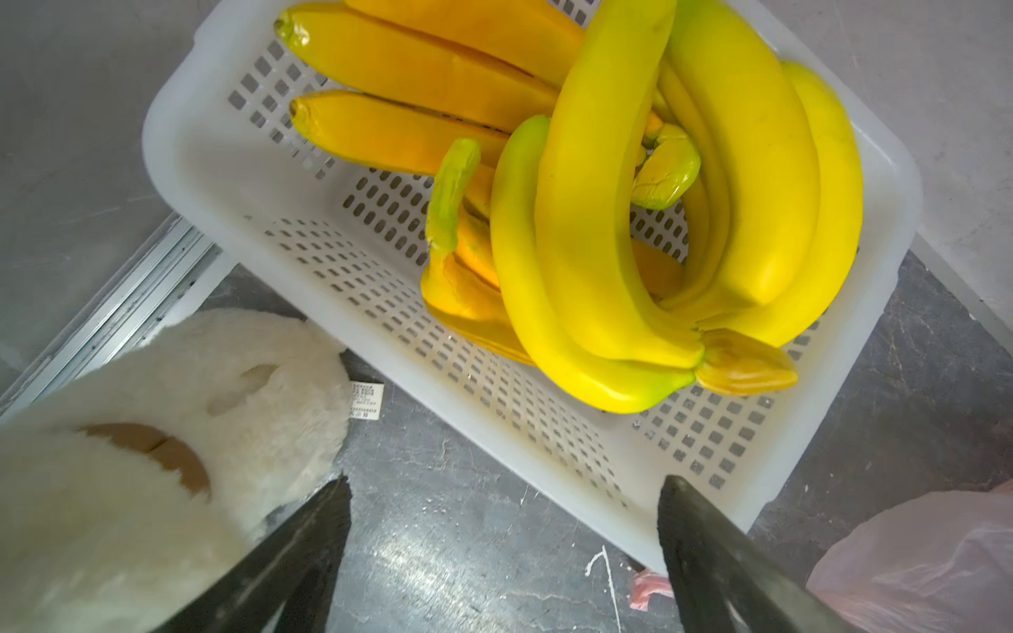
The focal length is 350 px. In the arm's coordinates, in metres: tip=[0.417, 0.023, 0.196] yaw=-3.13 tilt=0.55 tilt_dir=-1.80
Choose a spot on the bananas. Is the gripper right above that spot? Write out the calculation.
Bananas: pixel (591, 220)
Going straight down, the gripper lands at: (483, 425)
Error right in the image ≈ 0.044 m
Error up in the image ≈ 0.086 m
Image right, in the arm's axes = (cos(yaw), sin(yaw)) = (cos(-3.13), sin(-3.13)) = (-1.000, -0.012)
Image up, in the arm's axes = (-sin(yaw), cos(yaw)) = (0.012, -1.000)
Move = error right · image right + error up · image up = 0.044 · (-1.000, -0.012) + 0.086 · (0.012, -1.000) = (-0.043, -0.087) m
Goal = tip + move = (0.417, 0.023) + (-0.043, -0.087) = (0.374, -0.064) m
Distance to move = √((-0.043)² + (-0.087)²) = 0.097 m
Lined up (within 0.02 m)? 0.097 ≥ 0.02, so no
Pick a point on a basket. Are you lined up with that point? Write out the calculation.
Basket: pixel (306, 181)
Going straight down, the gripper lands at: (483, 425)
Error right in the image ≈ -0.105 m
Error up in the image ≈ 0.129 m
Image right, in the arm's axes = (cos(yaw), sin(yaw)) = (cos(-3.13), sin(-3.13)) = (-1.000, -0.012)
Image up, in the arm's axes = (-sin(yaw), cos(yaw)) = (0.012, -1.000)
Move = error right · image right + error up · image up = -0.105 · (-1.000, -0.012) + 0.129 · (0.012, -1.000) = (0.107, -0.128) m
Goal = tip + move = (0.417, 0.023) + (0.107, -0.128) = (0.524, -0.105) m
Distance to move = √(0.107² + (-0.128)²) = 0.167 m
Lined up (within 0.02 m)? 0.167 ≥ 0.02, so no
